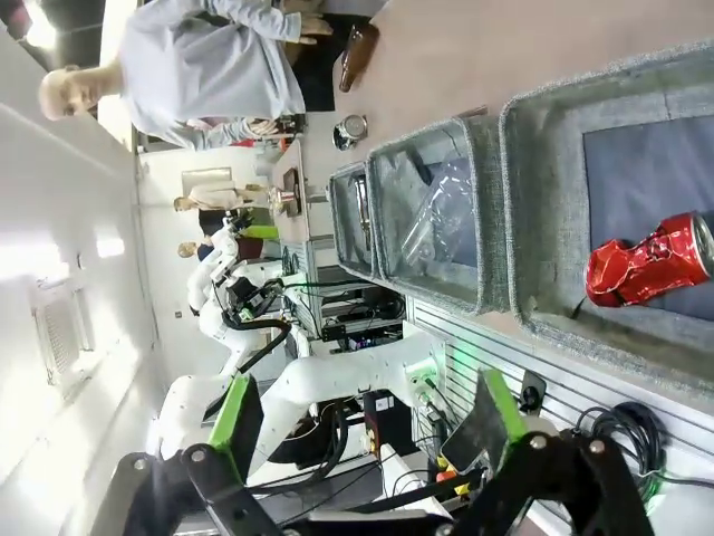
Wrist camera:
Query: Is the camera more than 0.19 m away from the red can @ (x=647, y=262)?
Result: yes
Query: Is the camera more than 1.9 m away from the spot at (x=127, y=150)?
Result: yes
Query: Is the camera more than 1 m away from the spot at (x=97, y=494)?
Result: yes
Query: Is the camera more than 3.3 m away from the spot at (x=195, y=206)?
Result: yes
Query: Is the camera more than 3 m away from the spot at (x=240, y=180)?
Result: yes
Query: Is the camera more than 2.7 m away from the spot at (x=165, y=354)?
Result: yes
